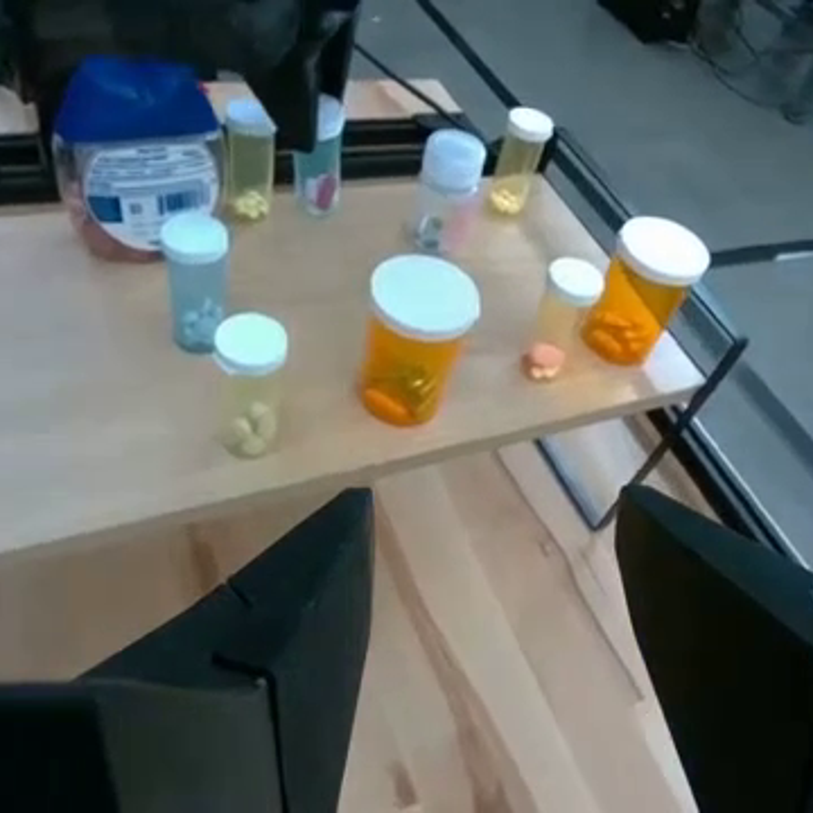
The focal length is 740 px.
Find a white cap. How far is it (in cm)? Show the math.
Pixel: (425, 290)
Opposite edges: (373, 299), (479, 299)
Size in pixels = 479 - 373 = 106 px
Real size ≈ 4.3 cm
Depth = focal length · real size / size in pixels = 740 · 4.3 / 106 = 30.0 cm
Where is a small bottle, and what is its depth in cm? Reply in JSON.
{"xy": [249, 335], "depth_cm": 26.7}
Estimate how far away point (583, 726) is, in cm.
40.5
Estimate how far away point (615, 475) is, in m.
0.521
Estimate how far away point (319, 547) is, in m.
0.083
